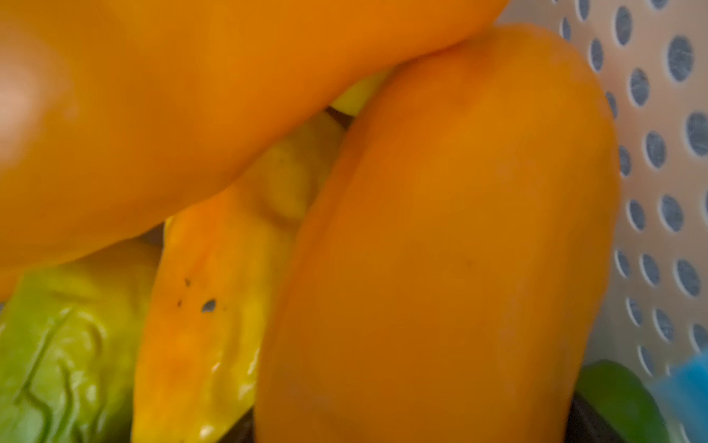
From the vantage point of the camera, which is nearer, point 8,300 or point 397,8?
point 397,8

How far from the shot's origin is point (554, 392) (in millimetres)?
68

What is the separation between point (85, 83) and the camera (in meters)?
0.056

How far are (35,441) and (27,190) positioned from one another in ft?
0.326

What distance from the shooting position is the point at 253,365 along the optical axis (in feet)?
0.319

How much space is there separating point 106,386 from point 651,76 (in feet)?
0.547

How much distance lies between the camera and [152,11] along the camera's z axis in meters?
0.054

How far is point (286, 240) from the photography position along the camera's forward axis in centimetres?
10.2

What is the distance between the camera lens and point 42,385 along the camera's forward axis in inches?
4.83

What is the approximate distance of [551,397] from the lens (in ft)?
0.223

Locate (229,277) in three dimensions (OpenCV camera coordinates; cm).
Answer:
(-3.1, 1.3, 10.1)

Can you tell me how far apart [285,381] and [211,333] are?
35 mm

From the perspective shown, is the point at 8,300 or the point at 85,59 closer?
the point at 85,59

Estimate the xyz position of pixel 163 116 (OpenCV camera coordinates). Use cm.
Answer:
(-2.8, -1.5, 6.0)

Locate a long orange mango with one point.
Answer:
(434,262)

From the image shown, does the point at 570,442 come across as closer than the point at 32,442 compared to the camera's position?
Yes

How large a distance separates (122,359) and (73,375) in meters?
0.013

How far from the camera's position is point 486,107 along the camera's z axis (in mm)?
65
